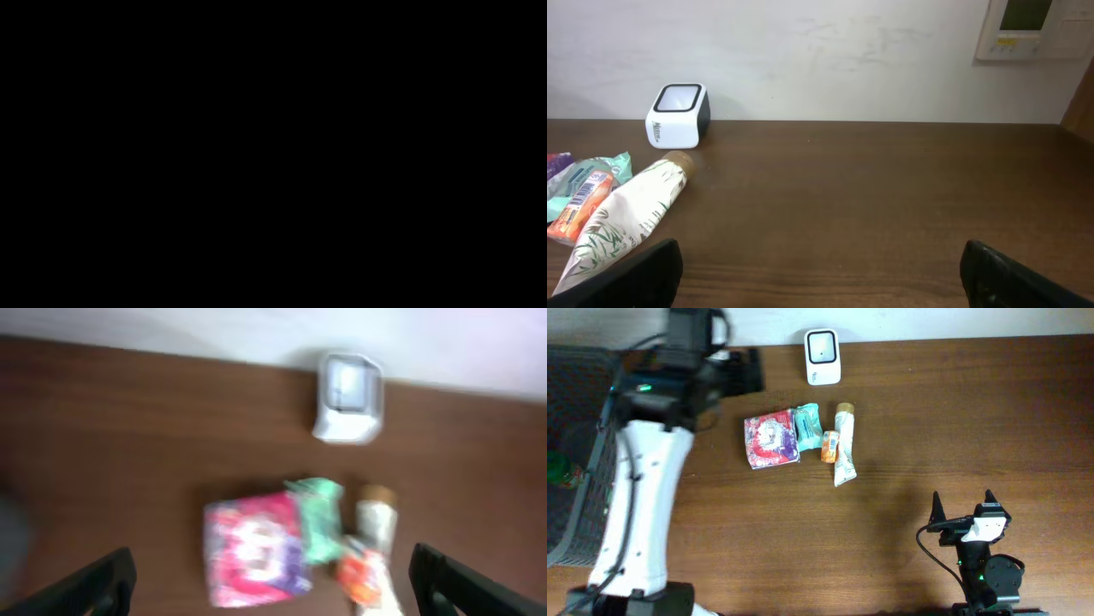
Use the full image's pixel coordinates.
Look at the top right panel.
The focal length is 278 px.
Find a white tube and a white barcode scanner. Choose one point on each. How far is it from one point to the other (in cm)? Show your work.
White tube: at (628, 213), depth ≈ 29.0 cm
White barcode scanner: at (677, 115), depth ≈ 48.9 cm
Gap across the image ≈ 13.9 cm
Depth gap = 48.9 - 29.0 = 19.9 cm
Total distance = √(gap across the image² + depth gap²) = √(13.9² + 19.9²) = 24.3 cm
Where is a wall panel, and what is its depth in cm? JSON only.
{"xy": [1034, 31], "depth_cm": 54.8}
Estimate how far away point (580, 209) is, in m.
0.28
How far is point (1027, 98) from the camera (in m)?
0.63
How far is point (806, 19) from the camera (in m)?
0.54
